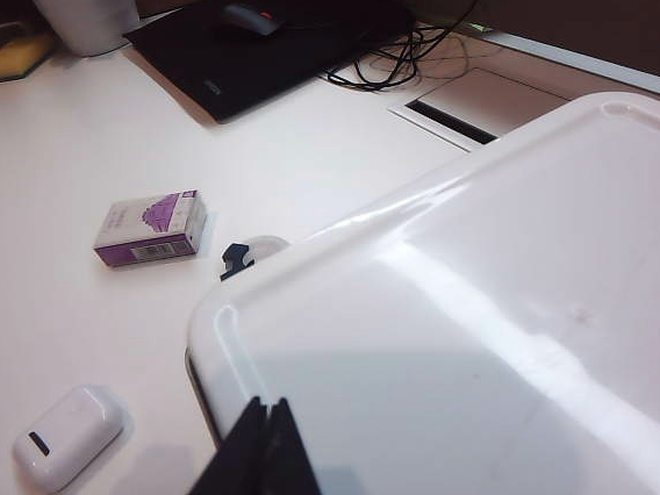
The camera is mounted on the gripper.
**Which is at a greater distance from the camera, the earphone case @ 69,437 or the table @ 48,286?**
The table.

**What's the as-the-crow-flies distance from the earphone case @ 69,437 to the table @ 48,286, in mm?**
170 mm.

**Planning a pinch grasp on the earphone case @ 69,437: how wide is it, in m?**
0.038 m.

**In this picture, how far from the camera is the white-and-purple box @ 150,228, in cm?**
40.9 cm.

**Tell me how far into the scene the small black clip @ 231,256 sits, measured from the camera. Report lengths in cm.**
37.7 cm.

